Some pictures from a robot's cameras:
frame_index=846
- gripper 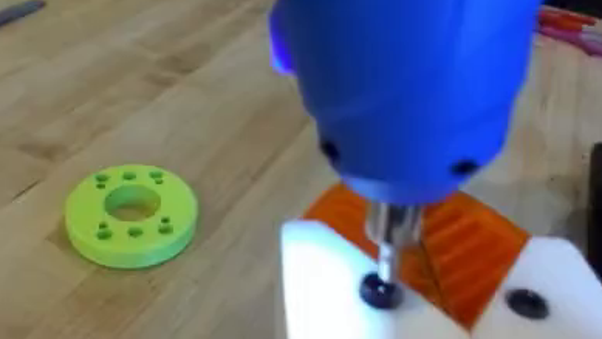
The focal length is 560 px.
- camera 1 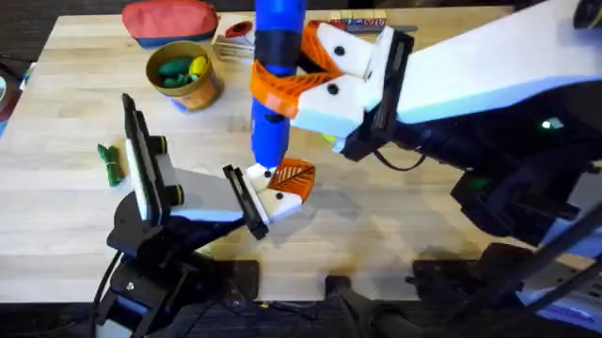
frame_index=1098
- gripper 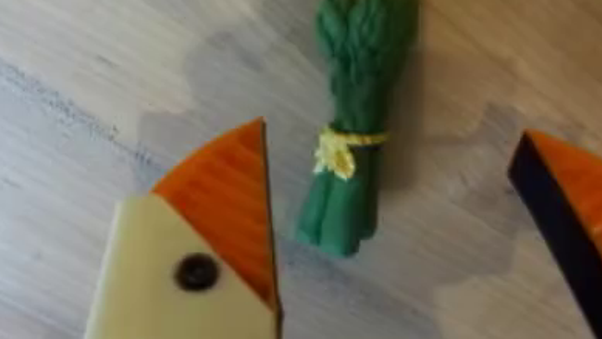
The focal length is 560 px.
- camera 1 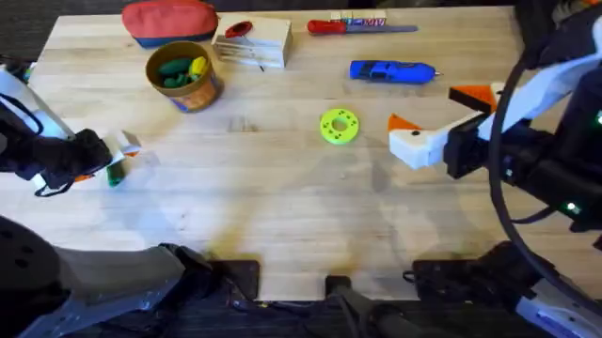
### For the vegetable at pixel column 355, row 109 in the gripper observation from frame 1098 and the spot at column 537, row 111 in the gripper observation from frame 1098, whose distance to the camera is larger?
The spot at column 537, row 111 in the gripper observation from frame 1098

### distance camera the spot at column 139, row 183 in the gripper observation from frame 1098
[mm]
215 millimetres

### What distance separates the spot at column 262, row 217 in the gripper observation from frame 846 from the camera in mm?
415 millimetres

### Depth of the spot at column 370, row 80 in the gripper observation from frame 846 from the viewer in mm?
83 millimetres

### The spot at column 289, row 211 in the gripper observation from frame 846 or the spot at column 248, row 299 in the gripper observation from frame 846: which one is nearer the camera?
The spot at column 248, row 299 in the gripper observation from frame 846

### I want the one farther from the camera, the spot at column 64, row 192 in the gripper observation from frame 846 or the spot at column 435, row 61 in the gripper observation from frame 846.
The spot at column 64, row 192 in the gripper observation from frame 846

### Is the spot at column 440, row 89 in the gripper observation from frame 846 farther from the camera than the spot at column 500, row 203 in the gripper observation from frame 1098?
No

